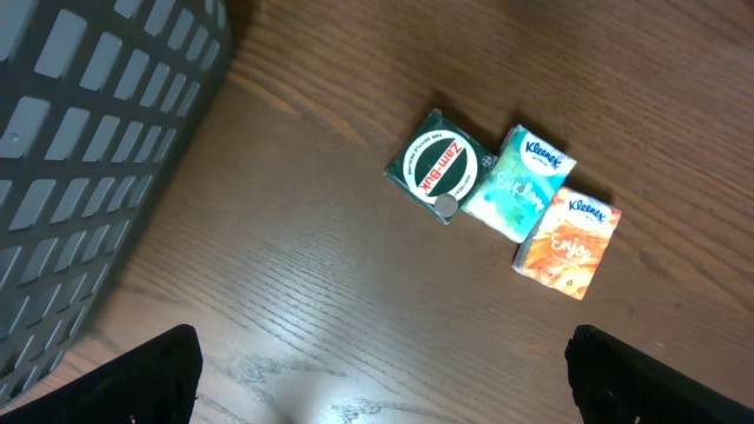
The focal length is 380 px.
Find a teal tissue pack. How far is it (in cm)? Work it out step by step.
Pixel: (509, 201)
Endpoints: (491, 226), (546, 142)
Apparent span = sqrt((546 - 491)^2 + (226 - 142)^2) = 100 px
Actual span: about 7.3 cm
Distance = focal length * actual span / apparent span = 380 * 7.3 / 100 = 27.7 cm
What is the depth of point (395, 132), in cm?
30.9
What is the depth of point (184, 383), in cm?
9.2
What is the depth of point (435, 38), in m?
0.30
